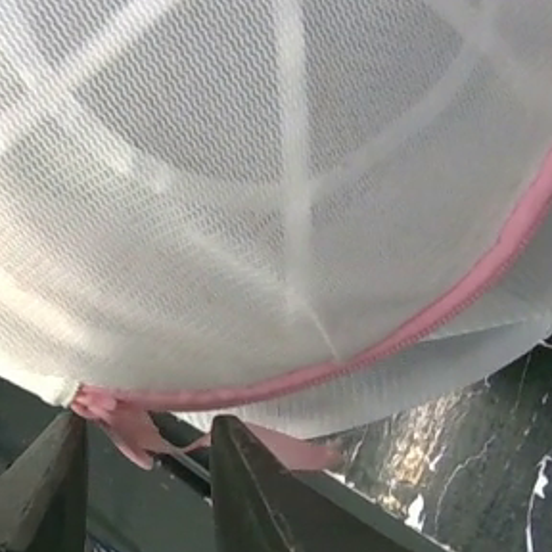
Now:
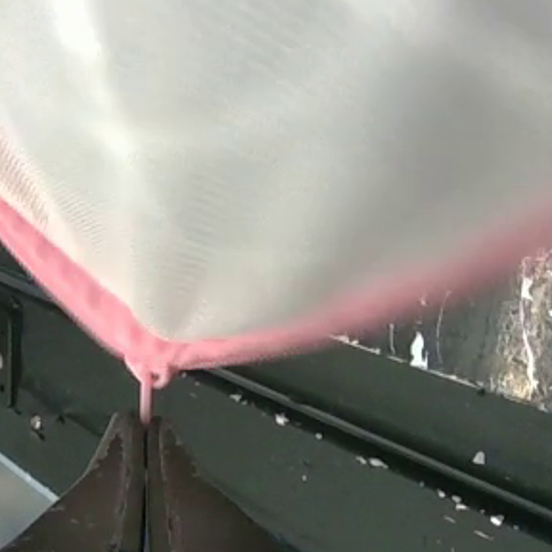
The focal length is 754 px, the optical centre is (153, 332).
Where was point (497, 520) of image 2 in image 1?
out of view
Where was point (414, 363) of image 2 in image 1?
[407, 519]
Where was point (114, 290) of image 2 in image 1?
moved
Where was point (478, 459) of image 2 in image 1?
out of view
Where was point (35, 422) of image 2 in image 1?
out of view
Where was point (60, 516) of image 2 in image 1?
on the gripper
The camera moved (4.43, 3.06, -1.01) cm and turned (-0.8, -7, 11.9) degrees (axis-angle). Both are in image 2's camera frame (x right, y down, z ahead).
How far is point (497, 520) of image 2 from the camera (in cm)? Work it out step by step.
Match in image 1: out of view, so can't triangulate
Depth ≈ 26.1 cm
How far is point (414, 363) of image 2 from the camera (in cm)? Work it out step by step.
Match in image 1: (407, 519)
Lens distortion: small
Corrected for the turn = (407, 519) rotated by (0.8, 7, -11.9) degrees = (548, 449)
Parallax in x = 548 - 414 = 134 px
Pixels from centre = 548 - 153 = 395 px
Depth = (focal length * move right - pixels from centre * move ahead) / parallax = (754 * 4.43 - 395 * (-1.01)) / 134 = (3340.22 - (-398.95)) / 134 = 3739.17 / 134 = 27.9 cm
